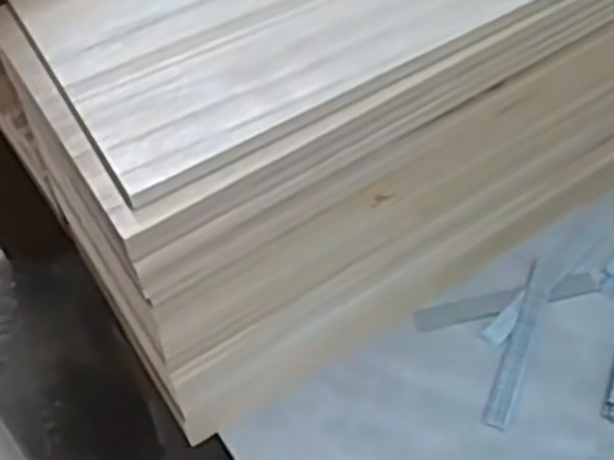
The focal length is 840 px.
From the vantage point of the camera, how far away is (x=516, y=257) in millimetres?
547

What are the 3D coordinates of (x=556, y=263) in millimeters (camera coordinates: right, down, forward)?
(158, 21, 545)

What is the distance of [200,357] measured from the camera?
0.42 m

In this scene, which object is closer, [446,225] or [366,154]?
[366,154]

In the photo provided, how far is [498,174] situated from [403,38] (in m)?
0.13

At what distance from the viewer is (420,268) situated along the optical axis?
0.50 m

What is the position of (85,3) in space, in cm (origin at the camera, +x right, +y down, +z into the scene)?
(-10.5, -10.7, 39.1)

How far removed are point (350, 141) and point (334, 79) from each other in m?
0.03

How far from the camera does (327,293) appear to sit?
450 millimetres

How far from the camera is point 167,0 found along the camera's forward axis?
394mm

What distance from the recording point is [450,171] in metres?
0.43

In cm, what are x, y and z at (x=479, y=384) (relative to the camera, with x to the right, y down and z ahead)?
(10.0, 8.9, 50.3)

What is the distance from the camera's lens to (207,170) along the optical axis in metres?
0.34

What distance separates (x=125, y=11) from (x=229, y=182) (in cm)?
10.9

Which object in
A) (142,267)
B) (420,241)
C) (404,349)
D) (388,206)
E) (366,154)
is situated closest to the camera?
(142,267)

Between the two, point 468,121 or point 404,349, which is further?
point 404,349

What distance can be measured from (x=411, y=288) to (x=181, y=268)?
192mm

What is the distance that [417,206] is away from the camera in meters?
0.43

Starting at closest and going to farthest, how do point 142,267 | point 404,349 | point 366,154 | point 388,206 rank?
point 142,267 → point 366,154 → point 388,206 → point 404,349

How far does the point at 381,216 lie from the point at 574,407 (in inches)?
6.90

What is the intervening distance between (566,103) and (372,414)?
0.20 meters

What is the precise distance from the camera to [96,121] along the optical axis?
0.35 metres
